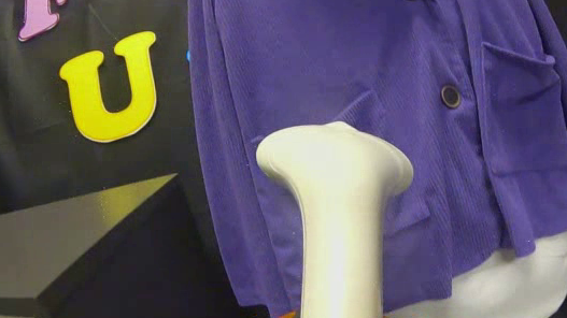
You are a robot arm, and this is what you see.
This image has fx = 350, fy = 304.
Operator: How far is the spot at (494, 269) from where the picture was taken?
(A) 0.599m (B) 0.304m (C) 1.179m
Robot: (B) 0.304m
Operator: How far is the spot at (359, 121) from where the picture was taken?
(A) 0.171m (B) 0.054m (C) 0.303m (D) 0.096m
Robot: (C) 0.303m
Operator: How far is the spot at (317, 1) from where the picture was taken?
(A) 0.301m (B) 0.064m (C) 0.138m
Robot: (A) 0.301m
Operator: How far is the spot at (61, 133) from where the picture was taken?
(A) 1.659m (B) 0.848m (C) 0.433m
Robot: (B) 0.848m
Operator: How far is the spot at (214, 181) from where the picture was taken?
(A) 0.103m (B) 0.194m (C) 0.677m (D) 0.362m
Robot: (D) 0.362m
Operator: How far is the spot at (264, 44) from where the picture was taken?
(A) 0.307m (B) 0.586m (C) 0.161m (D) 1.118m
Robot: (A) 0.307m
